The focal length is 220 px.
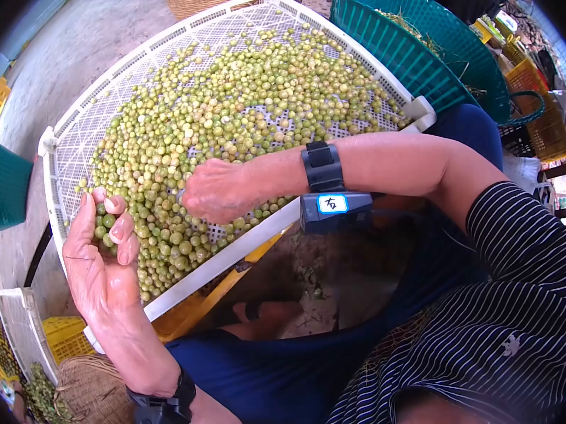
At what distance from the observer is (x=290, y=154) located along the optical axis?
22.6 cm

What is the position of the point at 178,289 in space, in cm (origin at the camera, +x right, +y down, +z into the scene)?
(-15.2, 11.0, 27.5)

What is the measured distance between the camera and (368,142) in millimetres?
202

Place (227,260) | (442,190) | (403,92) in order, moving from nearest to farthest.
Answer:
(442,190)
(227,260)
(403,92)

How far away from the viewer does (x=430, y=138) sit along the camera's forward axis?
0.185m

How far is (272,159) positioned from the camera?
0.229 m

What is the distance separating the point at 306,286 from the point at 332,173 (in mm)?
499

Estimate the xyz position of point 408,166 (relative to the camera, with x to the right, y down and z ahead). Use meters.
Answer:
(0.128, -0.049, 0.193)

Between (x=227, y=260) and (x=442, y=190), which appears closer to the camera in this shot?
(x=442, y=190)

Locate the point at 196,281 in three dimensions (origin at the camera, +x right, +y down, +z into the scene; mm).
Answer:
(-122, 97, 278)

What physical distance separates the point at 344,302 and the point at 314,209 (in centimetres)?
46.5

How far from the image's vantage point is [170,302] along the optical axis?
0.271 meters

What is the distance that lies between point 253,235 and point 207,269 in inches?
3.22

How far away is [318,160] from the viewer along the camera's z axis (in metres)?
0.207

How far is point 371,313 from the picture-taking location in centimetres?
39.4

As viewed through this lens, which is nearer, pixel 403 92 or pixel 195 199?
pixel 195 199

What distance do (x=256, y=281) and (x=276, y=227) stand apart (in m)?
0.395

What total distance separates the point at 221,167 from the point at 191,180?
1.57 inches

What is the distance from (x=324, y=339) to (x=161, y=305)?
27.4 centimetres

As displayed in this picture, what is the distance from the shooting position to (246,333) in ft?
1.197

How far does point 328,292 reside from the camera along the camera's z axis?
24.76 inches

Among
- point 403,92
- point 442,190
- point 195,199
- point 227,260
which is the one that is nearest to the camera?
point 442,190
